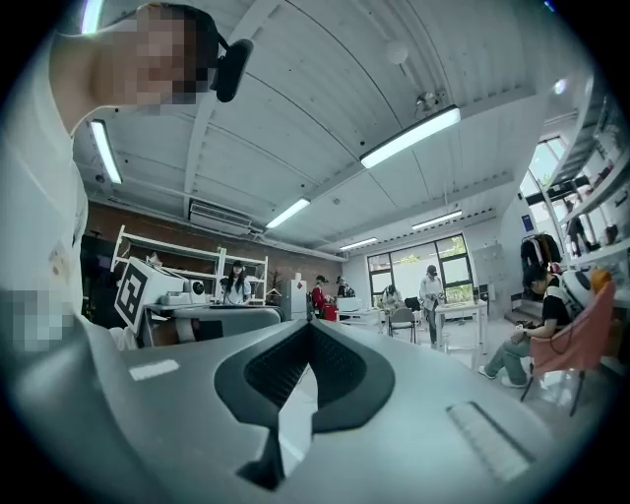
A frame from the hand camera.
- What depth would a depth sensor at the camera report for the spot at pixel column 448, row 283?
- Approx. 374 cm.
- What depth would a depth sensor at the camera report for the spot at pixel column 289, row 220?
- Approx. 364 cm.
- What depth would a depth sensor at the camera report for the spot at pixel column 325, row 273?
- Approx. 573 cm.
